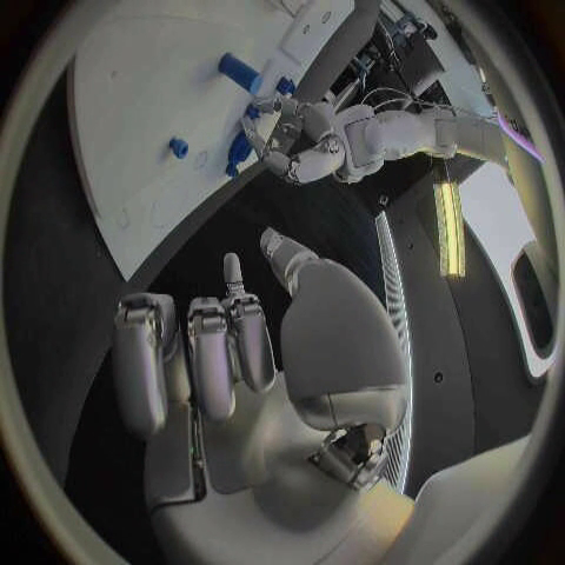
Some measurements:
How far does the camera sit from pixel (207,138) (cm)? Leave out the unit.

15.2

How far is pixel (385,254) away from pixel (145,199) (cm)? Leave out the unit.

282.7

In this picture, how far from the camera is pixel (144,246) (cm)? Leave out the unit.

16.2

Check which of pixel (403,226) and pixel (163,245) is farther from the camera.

pixel (403,226)

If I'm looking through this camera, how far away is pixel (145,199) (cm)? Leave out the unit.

11.9

